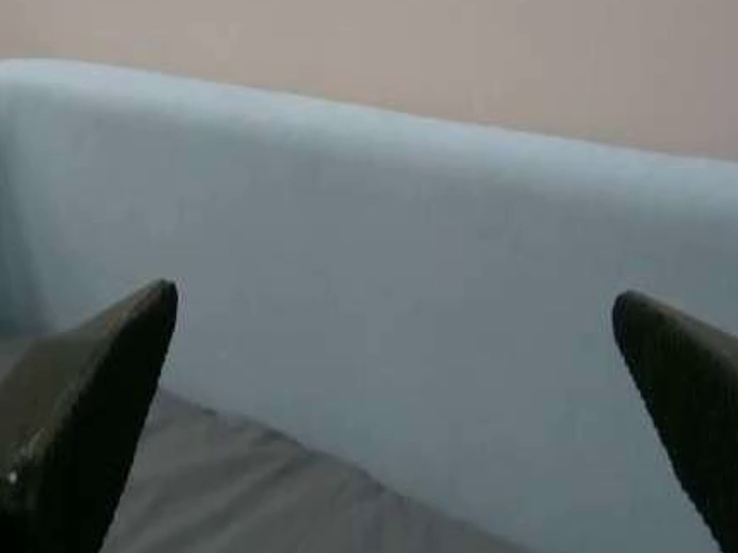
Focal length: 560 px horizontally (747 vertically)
Next, the distance between the sofa backrest located at (403, 273) and the point at (249, 31). I need it in millimeters. Format: JSON
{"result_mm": 402}

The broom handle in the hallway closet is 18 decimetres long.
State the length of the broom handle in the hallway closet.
The broom handle in the hallway closet is 18 decimetres long.

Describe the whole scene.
Two dark gripper jaws stand open in front of a smooth, pale blue upright panel with a rounded top edge, which may be the side of a sofa or bed. A plain beige-pink wall is behind it, and wrinkled grey fabric lies at the bottom of the view.

What distance separates the point at (249, 31) from the camera (millimeters)? Format: JSON
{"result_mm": 878}

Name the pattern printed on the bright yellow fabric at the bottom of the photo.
The fabric is grey and has no visible print.

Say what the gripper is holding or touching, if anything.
Nothing; its jaws are open and empty.

